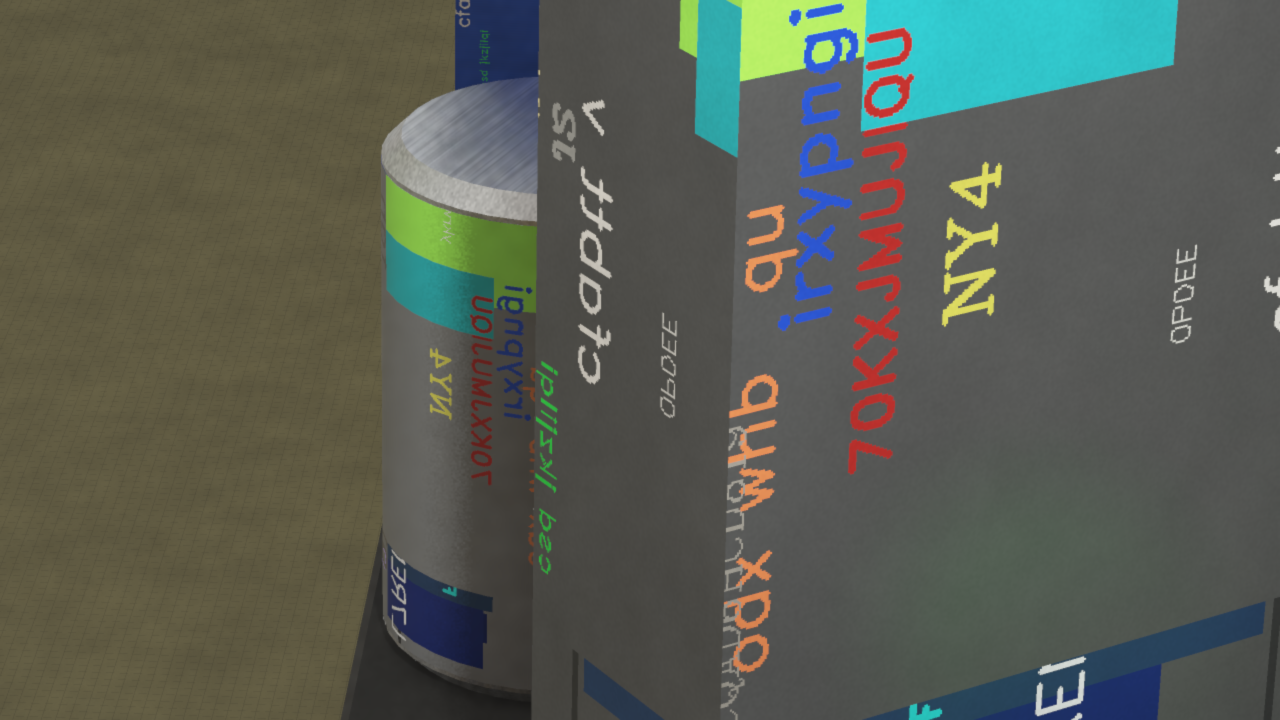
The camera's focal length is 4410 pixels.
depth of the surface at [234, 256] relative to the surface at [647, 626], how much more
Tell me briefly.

Roughly 101.9 inches.

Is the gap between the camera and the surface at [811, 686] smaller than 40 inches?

Yes

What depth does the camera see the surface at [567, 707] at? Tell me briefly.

It's roughly 29.0 inches from the lens.

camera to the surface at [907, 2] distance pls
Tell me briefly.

Close to 26.1 inches.

